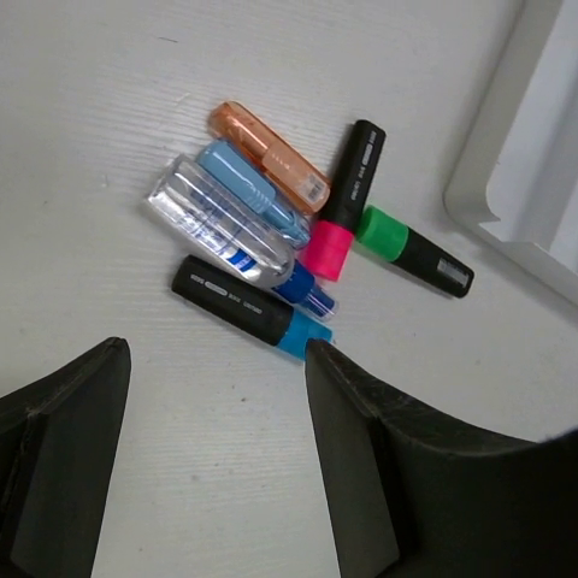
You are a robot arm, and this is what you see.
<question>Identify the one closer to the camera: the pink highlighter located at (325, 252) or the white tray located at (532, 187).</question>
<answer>pink highlighter</answer>
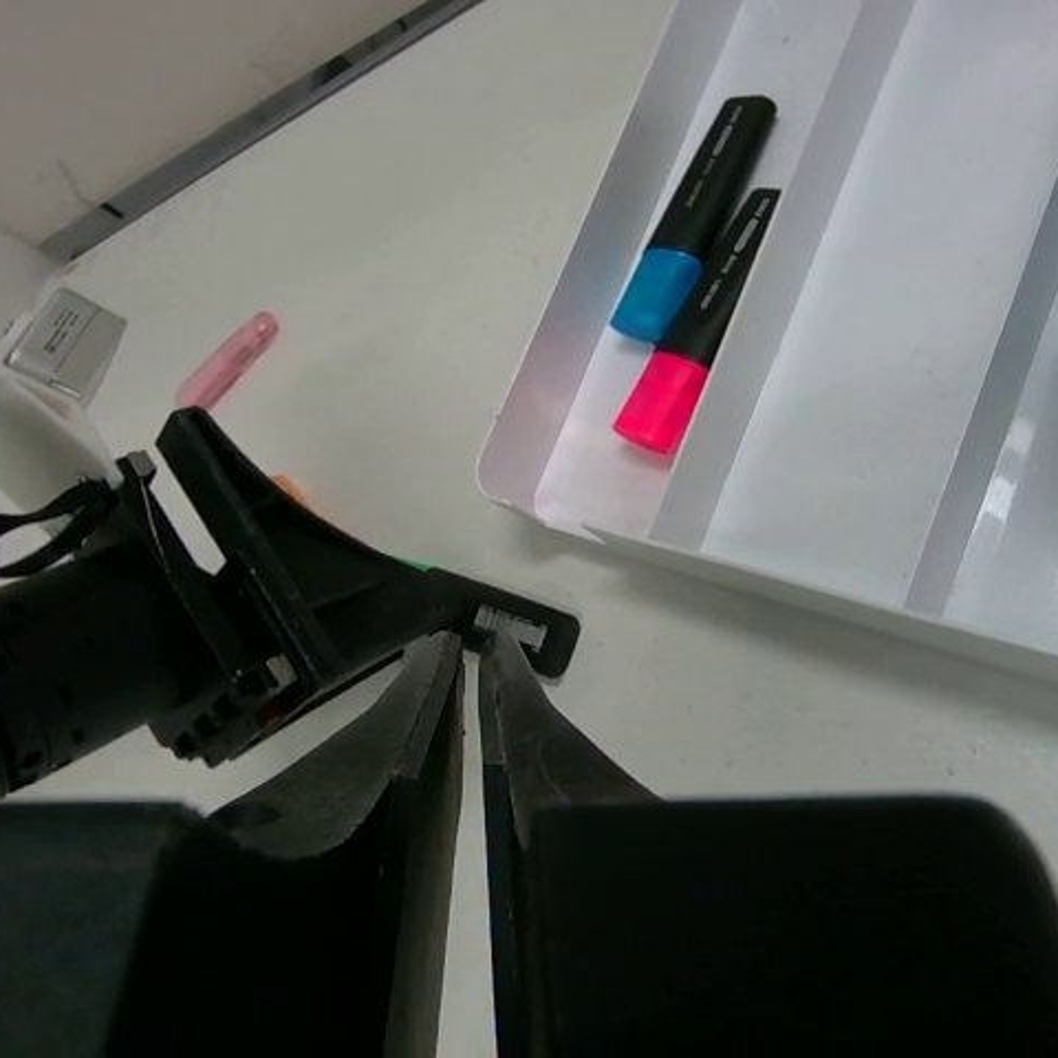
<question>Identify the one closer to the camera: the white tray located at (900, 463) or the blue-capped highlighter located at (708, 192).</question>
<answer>white tray</answer>
